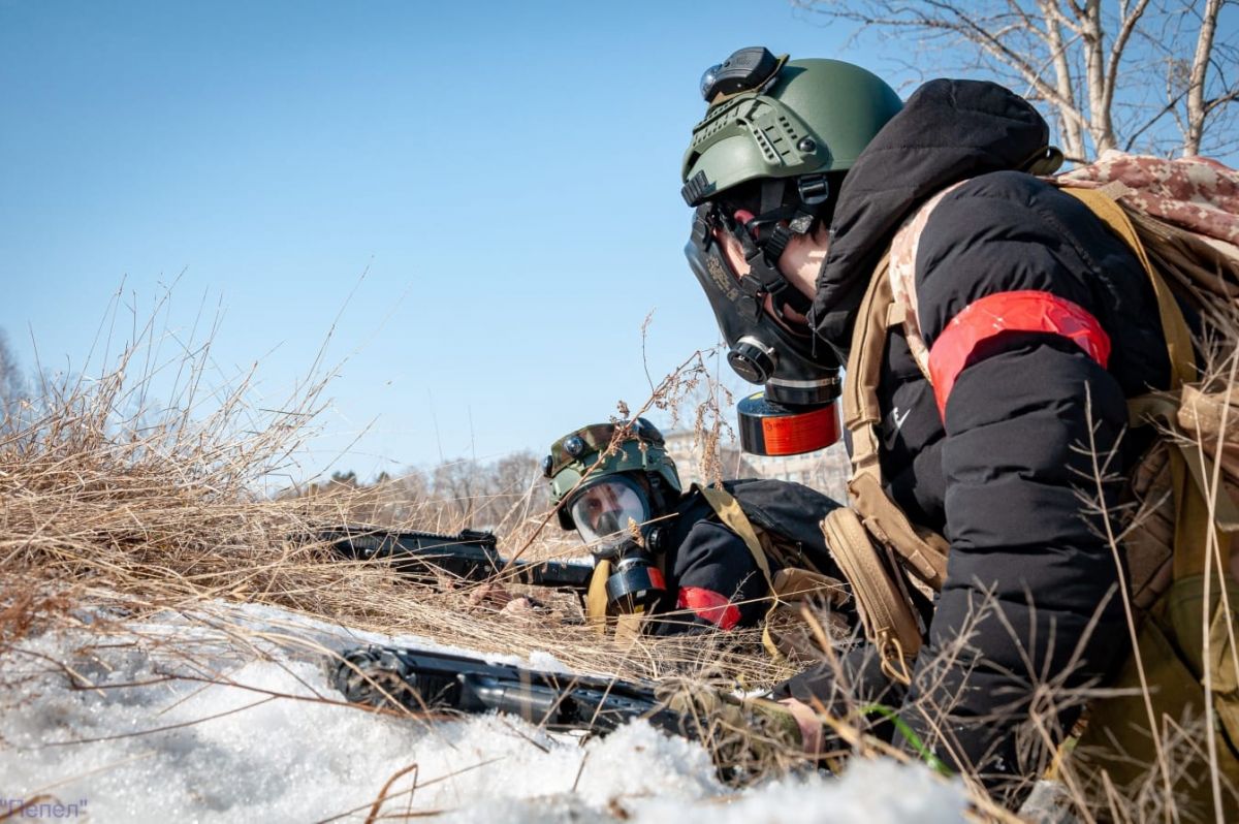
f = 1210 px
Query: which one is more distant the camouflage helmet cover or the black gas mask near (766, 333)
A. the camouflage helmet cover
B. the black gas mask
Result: A
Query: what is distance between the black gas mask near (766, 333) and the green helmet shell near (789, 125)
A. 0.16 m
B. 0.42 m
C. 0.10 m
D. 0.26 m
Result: D
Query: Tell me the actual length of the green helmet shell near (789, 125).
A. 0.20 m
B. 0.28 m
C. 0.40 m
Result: B
